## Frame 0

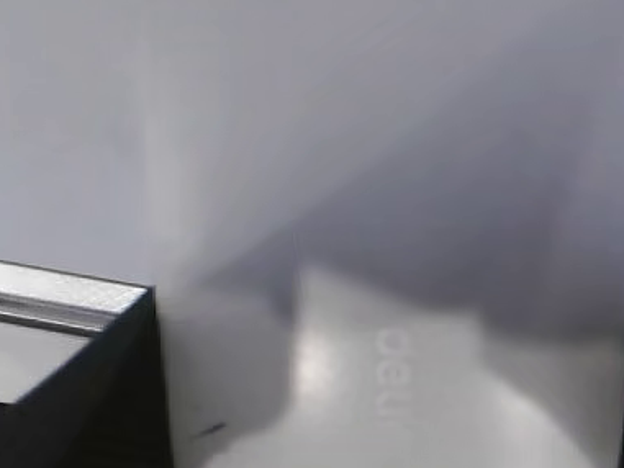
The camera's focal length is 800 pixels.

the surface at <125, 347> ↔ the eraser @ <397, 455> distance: 0.038 m
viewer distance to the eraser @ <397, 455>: 0.110 m
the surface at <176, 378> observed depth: 0.112 m
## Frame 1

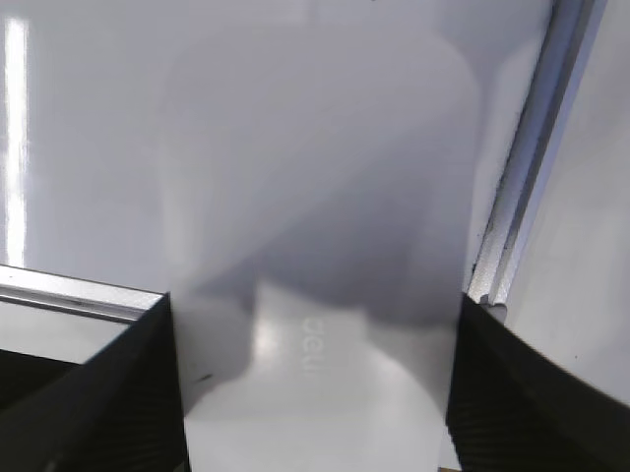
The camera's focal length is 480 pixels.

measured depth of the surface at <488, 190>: 0.220 m
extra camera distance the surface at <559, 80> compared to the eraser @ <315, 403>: 0.096 m
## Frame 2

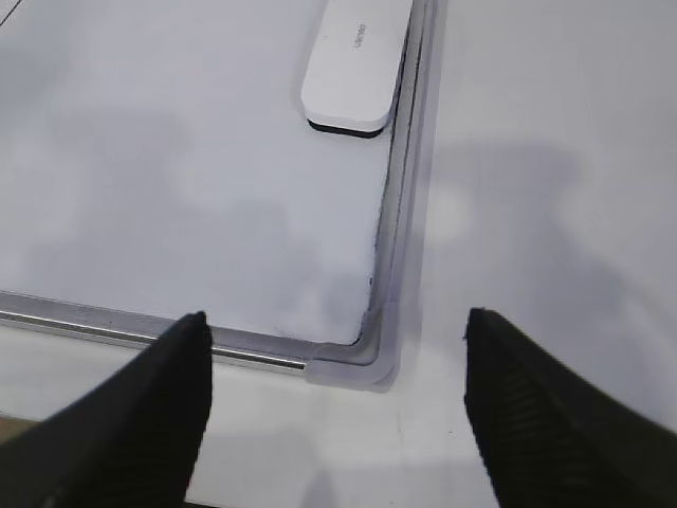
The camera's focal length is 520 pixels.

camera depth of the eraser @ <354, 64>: 0.352 m
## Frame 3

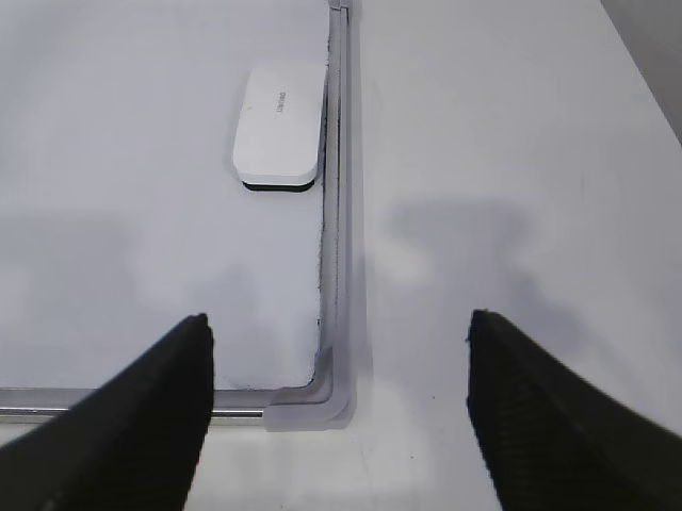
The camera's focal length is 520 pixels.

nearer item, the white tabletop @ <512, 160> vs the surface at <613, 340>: the surface at <613, 340>
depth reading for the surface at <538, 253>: 0.362 m
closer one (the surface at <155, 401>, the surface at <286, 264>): the surface at <155, 401>
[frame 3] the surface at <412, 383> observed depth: 0.307 m
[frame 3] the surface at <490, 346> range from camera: 0.105 m
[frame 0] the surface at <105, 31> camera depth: 0.224 m
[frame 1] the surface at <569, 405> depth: 0.071 m
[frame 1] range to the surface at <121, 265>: 0.240 m
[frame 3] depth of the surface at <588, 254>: 0.362 m
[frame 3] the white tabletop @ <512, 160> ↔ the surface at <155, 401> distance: 0.376 m
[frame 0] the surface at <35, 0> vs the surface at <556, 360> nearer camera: the surface at <556, 360>
